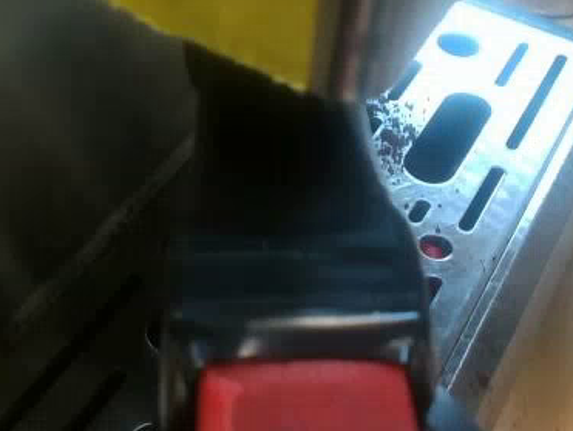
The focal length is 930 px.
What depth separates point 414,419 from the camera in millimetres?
93

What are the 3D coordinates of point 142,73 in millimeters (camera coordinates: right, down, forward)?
(-44, -44, 288)

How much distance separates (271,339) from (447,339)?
20.2 cm

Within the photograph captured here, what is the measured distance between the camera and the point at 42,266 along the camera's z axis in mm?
277

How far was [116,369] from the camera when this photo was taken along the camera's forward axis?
266 mm

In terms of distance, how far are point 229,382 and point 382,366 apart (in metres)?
0.01

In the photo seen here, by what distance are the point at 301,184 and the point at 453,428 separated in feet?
0.10

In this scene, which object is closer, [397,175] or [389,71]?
[389,71]

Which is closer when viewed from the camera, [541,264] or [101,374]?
[101,374]

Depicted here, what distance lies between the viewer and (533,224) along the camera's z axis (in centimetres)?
32.6

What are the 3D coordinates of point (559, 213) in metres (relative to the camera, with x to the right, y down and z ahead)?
(0.096, 0.000, 0.335)

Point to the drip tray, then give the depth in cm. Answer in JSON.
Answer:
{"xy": [522, 172], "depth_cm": 34.5}

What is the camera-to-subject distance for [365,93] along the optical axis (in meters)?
0.08

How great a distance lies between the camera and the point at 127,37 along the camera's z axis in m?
0.27

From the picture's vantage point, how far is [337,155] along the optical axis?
110 millimetres

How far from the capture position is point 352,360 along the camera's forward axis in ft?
0.30

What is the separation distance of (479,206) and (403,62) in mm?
250

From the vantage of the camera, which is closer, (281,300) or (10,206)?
(281,300)
